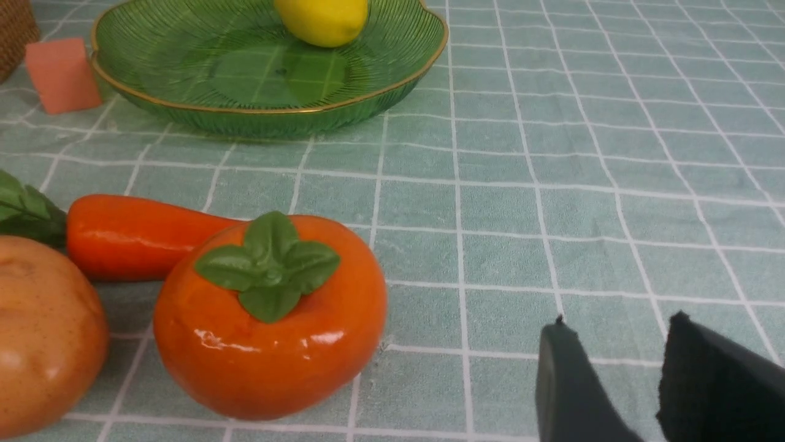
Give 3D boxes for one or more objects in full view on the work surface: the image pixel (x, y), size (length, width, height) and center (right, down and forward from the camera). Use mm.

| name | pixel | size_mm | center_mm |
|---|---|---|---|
| orange persimmon | [268, 318] | [84, 69, 62] | [-44, 44, 222] |

